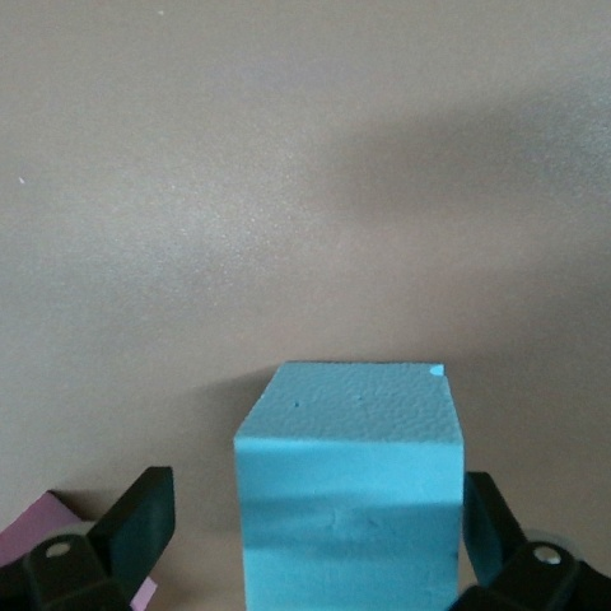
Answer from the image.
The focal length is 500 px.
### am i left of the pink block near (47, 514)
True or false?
false

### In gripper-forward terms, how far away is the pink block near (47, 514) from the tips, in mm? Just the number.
32

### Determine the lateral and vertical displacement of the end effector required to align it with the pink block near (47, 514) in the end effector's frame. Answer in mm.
left by 112, then down by 23

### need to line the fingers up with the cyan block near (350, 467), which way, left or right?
right

